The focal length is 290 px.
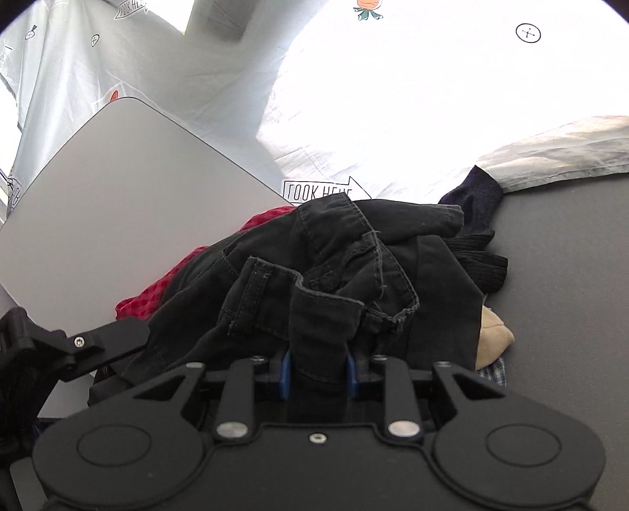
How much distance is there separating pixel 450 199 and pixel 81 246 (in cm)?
55.2

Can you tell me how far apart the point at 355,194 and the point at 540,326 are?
349 mm

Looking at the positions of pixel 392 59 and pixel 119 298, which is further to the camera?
pixel 119 298

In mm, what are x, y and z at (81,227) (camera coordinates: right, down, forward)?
(-347, -66, 316)

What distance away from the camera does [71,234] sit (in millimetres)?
306

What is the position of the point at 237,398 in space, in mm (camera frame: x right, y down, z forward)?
(-21, 32, 68)

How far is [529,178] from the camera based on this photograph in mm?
310

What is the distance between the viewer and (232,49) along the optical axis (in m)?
0.34

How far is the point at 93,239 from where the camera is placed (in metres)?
0.32

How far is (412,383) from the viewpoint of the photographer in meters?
0.08

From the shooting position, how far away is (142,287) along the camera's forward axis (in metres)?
0.35

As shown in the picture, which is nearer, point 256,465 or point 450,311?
point 256,465

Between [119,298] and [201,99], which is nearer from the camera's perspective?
[119,298]

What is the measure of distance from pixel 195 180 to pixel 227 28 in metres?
0.25

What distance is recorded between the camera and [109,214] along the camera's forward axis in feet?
1.11

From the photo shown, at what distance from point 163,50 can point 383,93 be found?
39.2cm

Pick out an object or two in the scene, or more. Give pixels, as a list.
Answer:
- black trousers (315, 275)

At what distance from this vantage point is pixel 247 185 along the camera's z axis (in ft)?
1.46
